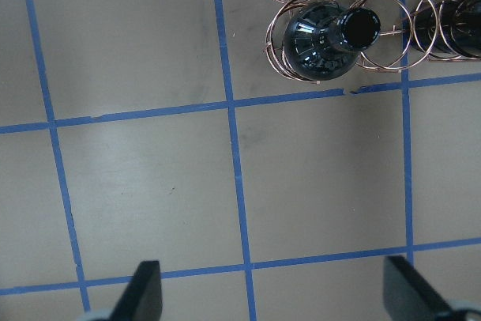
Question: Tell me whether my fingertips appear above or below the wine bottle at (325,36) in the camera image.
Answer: Below

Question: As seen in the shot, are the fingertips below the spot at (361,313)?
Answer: No

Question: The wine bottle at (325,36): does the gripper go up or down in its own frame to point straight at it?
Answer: Up

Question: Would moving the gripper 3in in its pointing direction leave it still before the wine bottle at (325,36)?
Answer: Yes

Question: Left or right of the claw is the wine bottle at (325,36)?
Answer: Right

